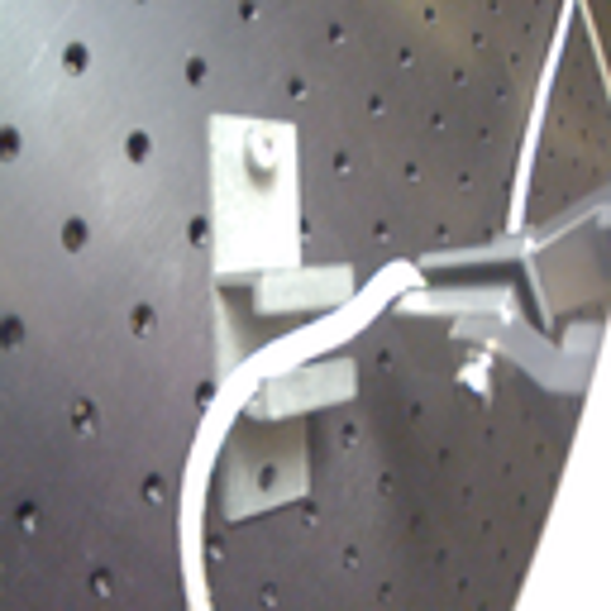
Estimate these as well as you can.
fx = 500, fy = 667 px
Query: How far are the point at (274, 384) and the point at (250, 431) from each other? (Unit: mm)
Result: Around 29 mm.
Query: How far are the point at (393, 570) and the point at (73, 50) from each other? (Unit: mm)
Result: Around 175 mm.
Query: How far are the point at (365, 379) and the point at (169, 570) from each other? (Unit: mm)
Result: Around 82 mm.
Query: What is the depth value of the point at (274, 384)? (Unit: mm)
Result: 119 mm.
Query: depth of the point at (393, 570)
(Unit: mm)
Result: Maybe 185 mm.
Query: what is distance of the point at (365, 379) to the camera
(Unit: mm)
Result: The depth is 174 mm.
